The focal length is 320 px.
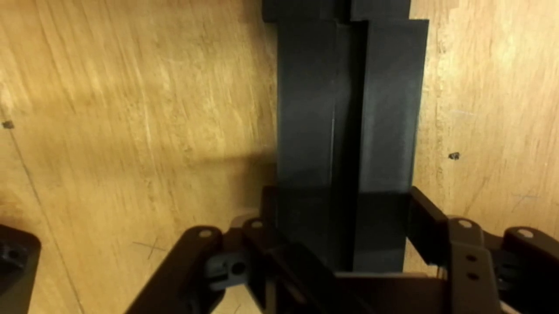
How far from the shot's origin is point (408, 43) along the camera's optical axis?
129mm

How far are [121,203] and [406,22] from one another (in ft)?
0.550

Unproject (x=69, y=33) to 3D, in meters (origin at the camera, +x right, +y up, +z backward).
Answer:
(-0.100, 0.060, -0.151)

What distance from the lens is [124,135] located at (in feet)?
0.546

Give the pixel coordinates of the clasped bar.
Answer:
(309, 109)

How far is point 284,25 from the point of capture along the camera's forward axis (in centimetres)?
12.6

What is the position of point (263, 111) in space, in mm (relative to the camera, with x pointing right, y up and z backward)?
(-9, 24, -164)

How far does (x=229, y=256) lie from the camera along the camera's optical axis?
0.369 feet

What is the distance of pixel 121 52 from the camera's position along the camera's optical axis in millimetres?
154

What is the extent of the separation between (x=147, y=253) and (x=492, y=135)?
0.202 m

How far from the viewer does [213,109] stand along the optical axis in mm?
163

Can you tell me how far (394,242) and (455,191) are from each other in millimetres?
54

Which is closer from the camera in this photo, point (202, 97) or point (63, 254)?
point (202, 97)

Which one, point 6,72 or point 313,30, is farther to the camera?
point 6,72

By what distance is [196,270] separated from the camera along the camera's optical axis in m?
0.094

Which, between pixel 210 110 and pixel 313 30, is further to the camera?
pixel 210 110

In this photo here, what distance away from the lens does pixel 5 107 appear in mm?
162

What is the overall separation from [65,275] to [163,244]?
6.4 cm
